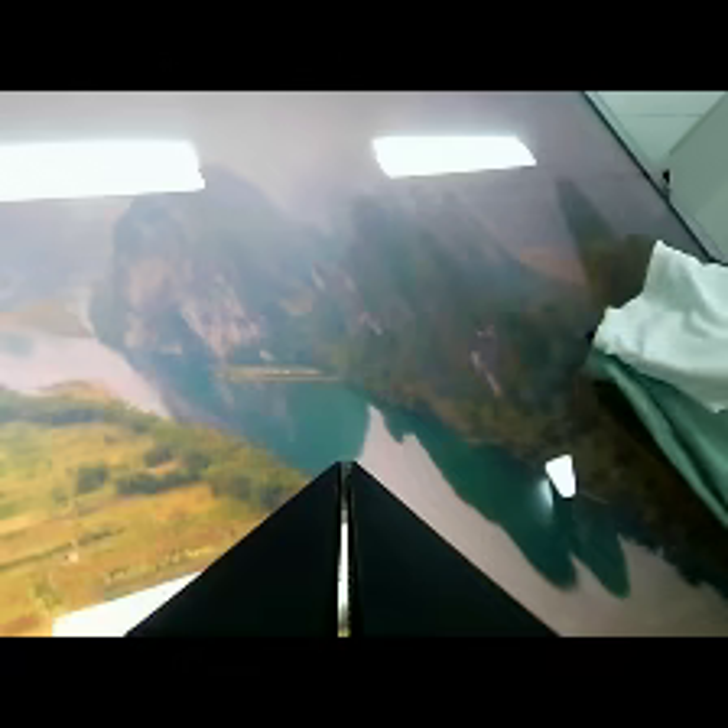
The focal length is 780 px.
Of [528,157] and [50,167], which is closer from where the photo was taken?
[50,167]

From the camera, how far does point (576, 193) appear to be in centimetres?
106.4

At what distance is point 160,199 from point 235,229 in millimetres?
80

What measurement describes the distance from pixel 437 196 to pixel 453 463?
1.204ft

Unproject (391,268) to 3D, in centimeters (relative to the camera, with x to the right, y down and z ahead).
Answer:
(5.7, -11.9, 85.4)

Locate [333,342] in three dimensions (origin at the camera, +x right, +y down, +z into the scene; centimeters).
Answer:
(-0.6, -3.3, 76.7)

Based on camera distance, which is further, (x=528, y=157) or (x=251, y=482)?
(x=528, y=157)

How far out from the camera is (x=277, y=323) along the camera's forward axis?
754 mm

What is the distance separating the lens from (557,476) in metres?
0.781

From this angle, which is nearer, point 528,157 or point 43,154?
point 43,154

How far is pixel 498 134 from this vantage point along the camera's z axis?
1074 mm

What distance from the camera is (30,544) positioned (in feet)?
1.873

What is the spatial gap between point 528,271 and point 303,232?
0.285m

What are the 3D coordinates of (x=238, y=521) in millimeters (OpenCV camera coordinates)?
(-81, 117, 629)

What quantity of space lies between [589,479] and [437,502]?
7.35 inches

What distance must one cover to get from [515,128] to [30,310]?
0.729 m

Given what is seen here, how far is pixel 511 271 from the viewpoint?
3.038ft

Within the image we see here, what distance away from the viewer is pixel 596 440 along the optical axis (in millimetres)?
828

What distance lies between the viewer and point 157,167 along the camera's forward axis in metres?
0.808

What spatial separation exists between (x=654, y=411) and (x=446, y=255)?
28.4cm

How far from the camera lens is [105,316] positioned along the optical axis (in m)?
0.688
